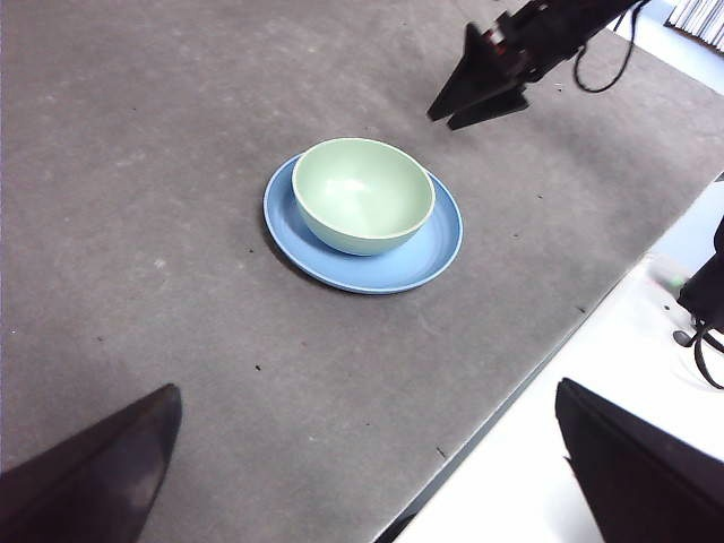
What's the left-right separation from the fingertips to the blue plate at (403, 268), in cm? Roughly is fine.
3 centimeters right.

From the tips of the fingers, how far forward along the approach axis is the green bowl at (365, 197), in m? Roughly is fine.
Roughly 0.44 meters.

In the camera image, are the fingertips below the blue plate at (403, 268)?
Yes.

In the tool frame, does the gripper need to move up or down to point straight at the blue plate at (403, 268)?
Down.

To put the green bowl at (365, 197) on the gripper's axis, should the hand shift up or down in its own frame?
Down.

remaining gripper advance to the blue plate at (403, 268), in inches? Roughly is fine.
Roughly 14 inches.

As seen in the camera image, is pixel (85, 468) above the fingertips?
No.

